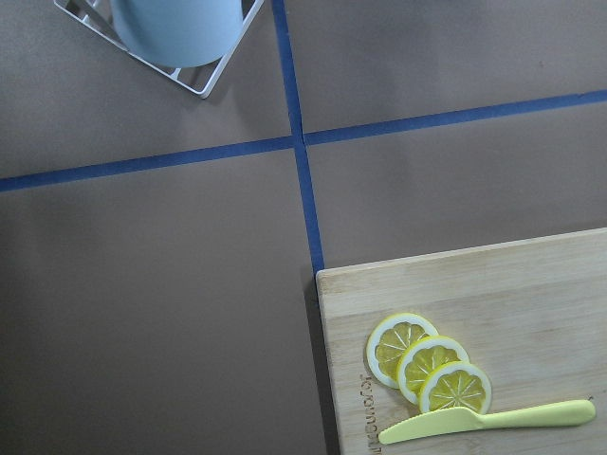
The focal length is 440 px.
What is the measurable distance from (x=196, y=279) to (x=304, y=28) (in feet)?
0.732

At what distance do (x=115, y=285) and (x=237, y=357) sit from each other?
4.56 inches

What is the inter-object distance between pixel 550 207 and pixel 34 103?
433 millimetres

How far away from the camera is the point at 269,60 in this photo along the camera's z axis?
1.181 feet

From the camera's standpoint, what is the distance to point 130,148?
35.7 centimetres

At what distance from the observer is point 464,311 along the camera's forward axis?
357mm

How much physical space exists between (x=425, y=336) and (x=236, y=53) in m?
0.275

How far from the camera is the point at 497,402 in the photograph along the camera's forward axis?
0.361 meters

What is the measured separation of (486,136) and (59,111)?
35.0 centimetres

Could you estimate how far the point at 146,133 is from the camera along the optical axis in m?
0.357

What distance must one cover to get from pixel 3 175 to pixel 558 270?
0.455 meters

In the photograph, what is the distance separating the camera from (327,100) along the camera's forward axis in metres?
0.363

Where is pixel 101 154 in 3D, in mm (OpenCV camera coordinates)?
(-163, -61, 356)

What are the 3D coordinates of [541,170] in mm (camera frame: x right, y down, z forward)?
(199, -50, 371)

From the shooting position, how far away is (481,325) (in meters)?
0.358

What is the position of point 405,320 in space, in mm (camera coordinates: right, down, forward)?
(81, 73, 353)

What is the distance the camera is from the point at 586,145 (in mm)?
371

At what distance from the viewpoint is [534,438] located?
0.366 meters
